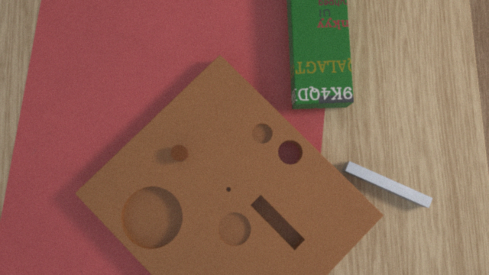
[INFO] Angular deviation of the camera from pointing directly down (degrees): 7
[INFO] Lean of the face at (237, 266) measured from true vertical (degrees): 90
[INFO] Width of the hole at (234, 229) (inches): 1
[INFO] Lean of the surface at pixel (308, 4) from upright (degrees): 90
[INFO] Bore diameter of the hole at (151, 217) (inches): 2
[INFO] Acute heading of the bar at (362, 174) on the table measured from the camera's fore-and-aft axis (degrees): 69
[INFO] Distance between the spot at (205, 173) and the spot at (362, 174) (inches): 6
